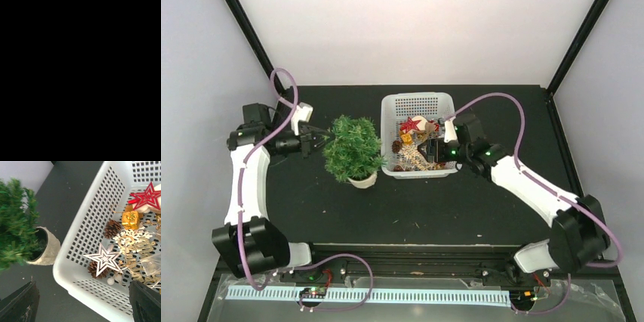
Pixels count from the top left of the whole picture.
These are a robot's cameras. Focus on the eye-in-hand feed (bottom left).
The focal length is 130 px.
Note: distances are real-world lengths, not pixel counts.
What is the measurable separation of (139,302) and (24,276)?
1.487 feet

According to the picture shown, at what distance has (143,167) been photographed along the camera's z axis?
0.314 metres

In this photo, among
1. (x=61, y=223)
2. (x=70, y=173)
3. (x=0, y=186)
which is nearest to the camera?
(x=0, y=186)

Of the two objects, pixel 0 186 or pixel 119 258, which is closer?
pixel 0 186

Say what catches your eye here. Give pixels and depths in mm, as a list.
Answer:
- red star (148, 195): 303 mm
- white star (105, 258): 294 mm
- tree (1, 225): 213 mm
- gold box (130, 219): 290 mm
- basket (75, 272): 282 mm

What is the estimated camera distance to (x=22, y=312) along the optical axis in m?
0.071

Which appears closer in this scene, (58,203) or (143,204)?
(143,204)

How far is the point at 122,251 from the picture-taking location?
299 mm

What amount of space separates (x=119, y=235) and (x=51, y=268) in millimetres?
226

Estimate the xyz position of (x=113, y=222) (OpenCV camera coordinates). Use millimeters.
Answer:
(78, -44, 311)

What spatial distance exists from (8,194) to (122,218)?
0.234m

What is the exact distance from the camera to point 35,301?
0.088 m

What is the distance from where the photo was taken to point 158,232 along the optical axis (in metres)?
0.274

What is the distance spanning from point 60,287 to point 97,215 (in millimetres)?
219

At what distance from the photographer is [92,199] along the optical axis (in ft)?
0.978

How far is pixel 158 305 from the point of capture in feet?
0.197

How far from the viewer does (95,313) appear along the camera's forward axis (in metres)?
0.289

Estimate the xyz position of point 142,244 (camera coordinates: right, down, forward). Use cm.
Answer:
(13.4, 0.5, 28.4)
